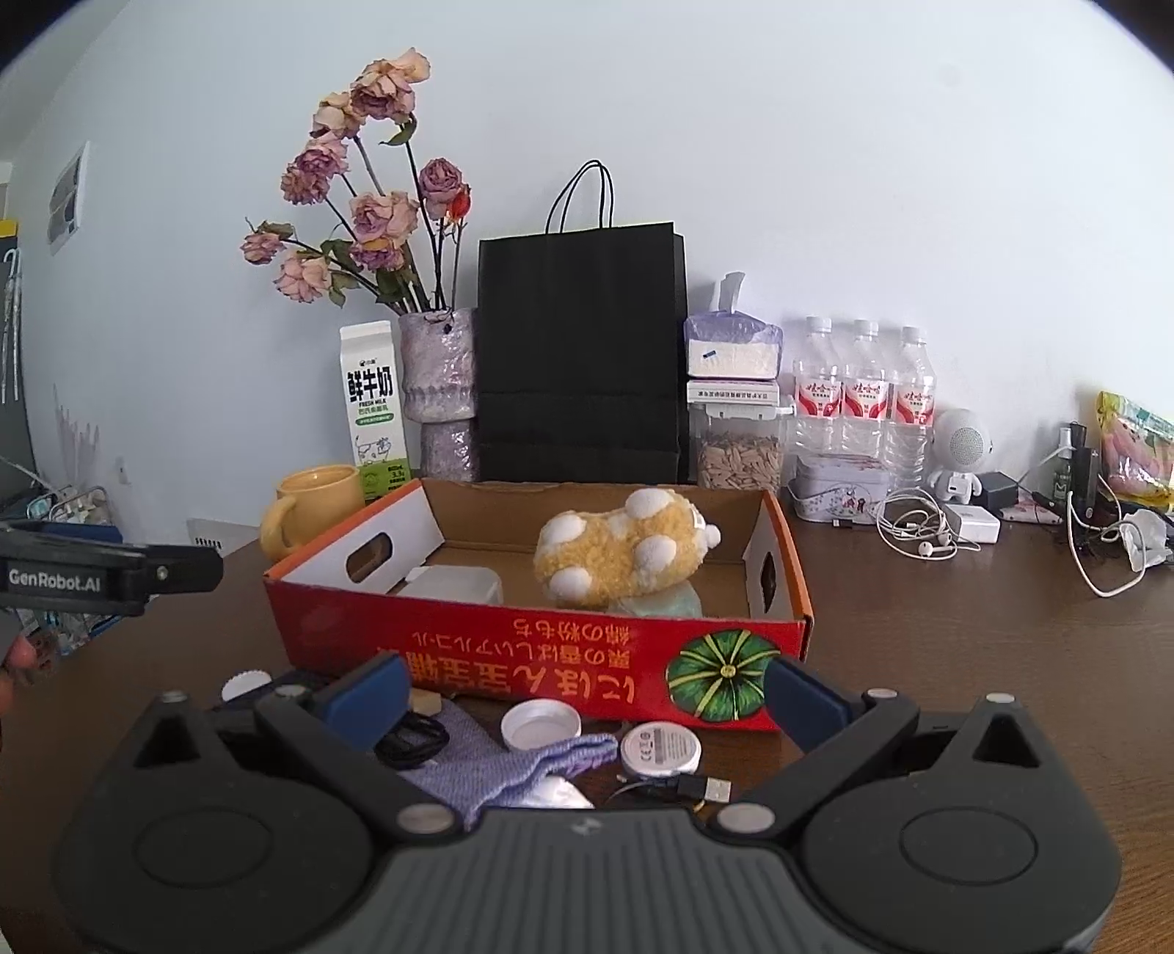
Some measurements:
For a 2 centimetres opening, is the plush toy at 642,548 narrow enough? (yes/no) no
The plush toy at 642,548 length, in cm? roughly 10 centimetres
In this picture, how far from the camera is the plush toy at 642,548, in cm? roughly 29 centimetres
